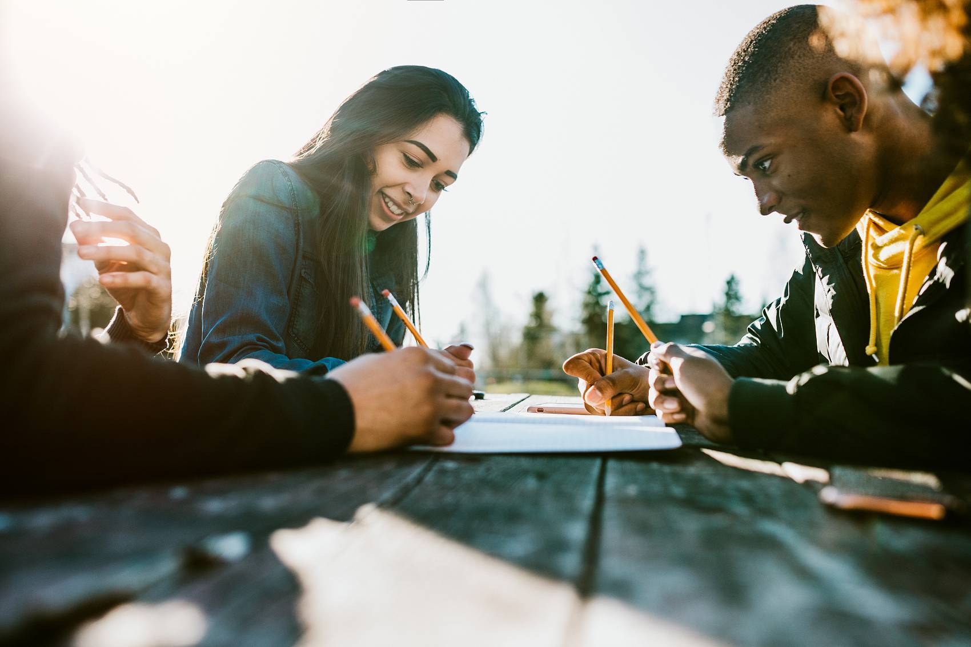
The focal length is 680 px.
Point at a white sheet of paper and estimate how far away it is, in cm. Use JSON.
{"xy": [558, 434], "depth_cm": 55.7}
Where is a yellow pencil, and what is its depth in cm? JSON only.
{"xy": [610, 347], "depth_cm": 86.3}
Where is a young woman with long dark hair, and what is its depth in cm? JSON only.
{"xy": [334, 228], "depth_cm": 89.8}
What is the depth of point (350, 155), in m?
0.964
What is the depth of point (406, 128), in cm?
97.9
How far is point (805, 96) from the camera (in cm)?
73.9
